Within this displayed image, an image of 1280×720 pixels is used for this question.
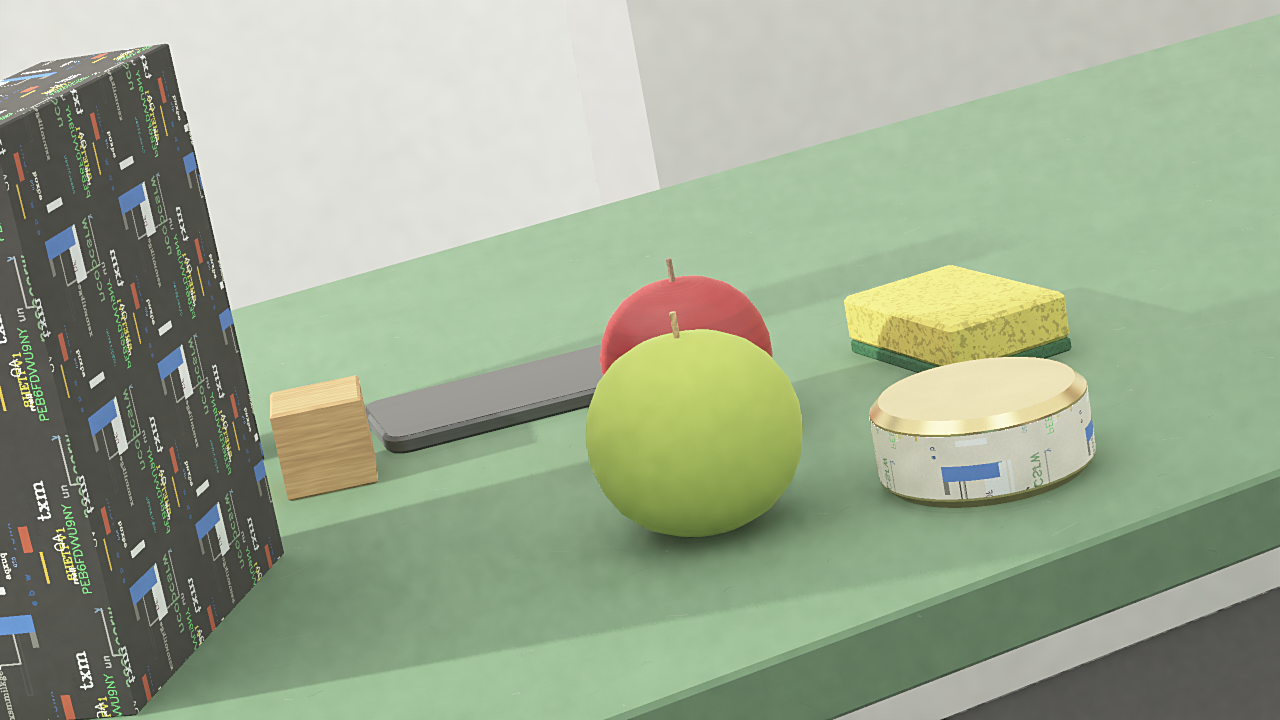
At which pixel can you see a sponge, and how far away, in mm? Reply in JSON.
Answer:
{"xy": [956, 320], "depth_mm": 1151}

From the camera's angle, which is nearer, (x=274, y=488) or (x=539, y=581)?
(x=539, y=581)

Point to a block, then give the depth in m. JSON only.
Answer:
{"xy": [323, 438], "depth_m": 1.156}

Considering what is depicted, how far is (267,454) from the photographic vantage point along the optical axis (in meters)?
1.24

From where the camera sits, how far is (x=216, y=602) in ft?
3.35

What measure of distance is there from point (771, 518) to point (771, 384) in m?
0.06

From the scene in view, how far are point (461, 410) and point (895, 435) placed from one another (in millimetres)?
284

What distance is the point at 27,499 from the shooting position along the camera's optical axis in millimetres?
927

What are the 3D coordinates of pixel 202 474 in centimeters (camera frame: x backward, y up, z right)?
(-102.1, -4.4, -17.0)

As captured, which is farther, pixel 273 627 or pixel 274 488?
pixel 274 488

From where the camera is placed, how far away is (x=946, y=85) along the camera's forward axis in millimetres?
2837

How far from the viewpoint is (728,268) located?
143.1cm

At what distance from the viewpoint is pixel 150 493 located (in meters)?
0.97

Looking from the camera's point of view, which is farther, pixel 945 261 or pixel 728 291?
pixel 945 261

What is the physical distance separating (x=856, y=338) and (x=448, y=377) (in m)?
0.22

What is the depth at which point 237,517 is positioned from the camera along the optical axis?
1049 millimetres

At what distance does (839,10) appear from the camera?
2.76 metres

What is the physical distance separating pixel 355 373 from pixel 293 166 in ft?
7.07

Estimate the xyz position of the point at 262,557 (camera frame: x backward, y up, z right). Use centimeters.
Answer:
(-106.9, -8.0, -15.3)
